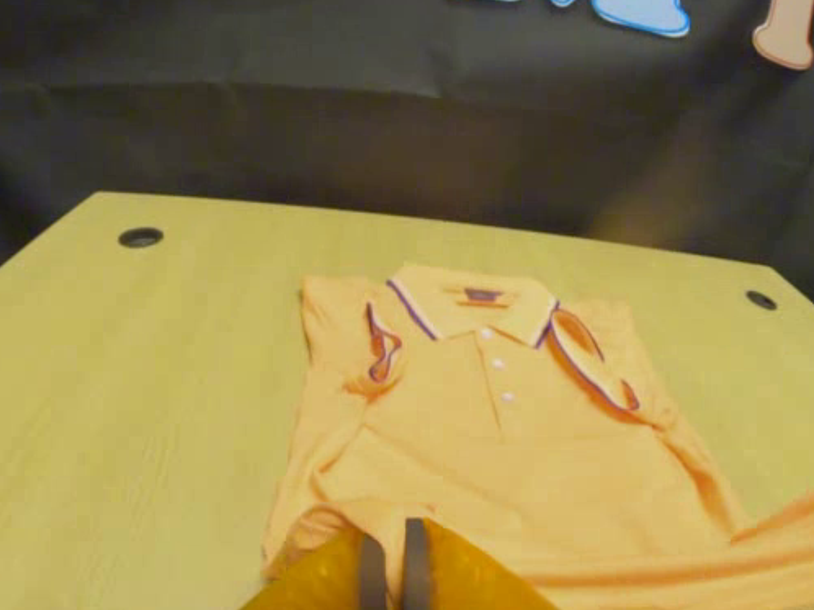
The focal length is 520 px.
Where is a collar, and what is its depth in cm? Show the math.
Pixel: (424, 285)
Opposite edges: (397, 297), (549, 317)
Size in pixels = sqrt((549 - 397)**2 + (317 - 297)**2) = 153 px
Physical size ~ 16.4 cm
Depth = focal length * physical size / size in pixels = 520 * 16.4 / 153 = 55.7 cm
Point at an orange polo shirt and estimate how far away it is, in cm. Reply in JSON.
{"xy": [489, 421], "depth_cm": 39.5}
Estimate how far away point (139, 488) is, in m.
0.297
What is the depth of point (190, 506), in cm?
29.3
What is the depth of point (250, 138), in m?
0.754
